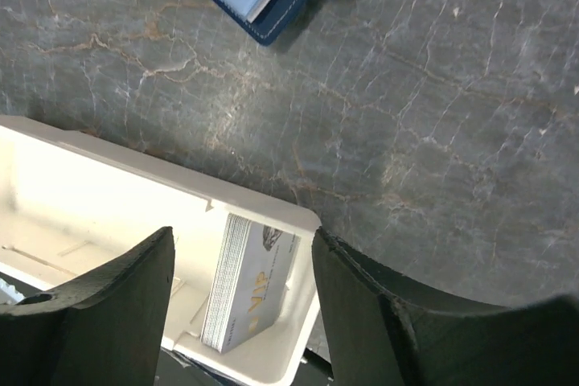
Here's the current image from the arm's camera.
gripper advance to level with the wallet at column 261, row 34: 0.11 metres
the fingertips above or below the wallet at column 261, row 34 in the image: below
